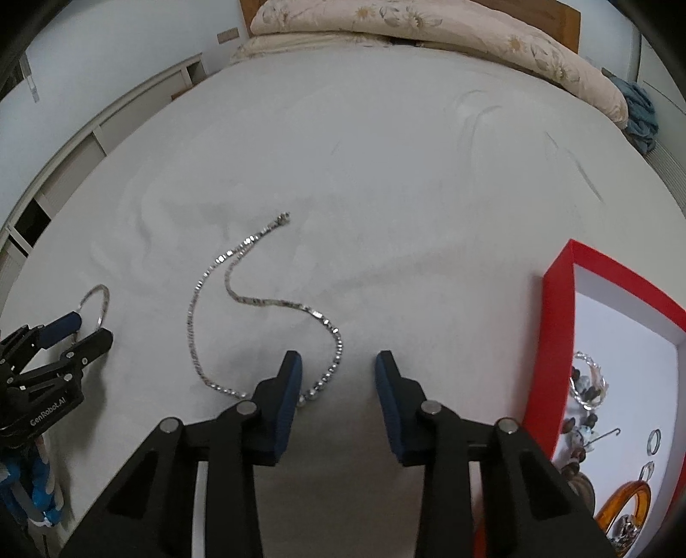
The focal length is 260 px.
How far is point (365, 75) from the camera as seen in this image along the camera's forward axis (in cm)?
38.6

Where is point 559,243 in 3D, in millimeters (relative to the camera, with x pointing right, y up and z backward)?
(168, 35, -148)

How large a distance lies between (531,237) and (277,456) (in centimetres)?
20.1

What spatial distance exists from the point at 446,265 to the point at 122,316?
0.783ft

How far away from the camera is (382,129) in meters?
0.242

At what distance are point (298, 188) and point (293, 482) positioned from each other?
0.652ft

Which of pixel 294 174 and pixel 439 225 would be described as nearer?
pixel 439 225

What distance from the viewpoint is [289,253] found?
16.4 centimetres

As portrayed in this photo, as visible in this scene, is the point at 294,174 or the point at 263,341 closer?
the point at 263,341

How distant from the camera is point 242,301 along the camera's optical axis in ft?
0.490

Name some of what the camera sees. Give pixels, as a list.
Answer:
- silver chain necklace (261, 302)
- bangle (97, 300)
- red-rimmed white box (608, 292)

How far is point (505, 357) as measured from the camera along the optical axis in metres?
0.116

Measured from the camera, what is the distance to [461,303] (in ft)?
0.441

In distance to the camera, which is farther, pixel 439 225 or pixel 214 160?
pixel 214 160

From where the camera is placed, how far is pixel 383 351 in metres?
0.117

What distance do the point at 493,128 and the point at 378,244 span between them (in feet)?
0.829

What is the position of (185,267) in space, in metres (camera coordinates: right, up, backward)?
(-0.114, 0.016, -0.170)

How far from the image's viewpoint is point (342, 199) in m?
0.186
